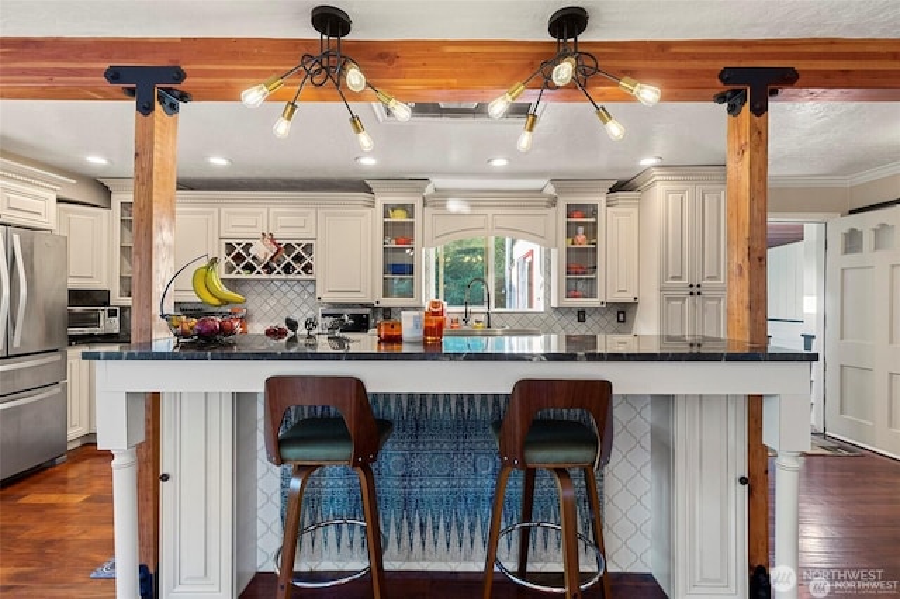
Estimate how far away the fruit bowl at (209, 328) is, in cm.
199.6
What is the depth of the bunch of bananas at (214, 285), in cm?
228.3
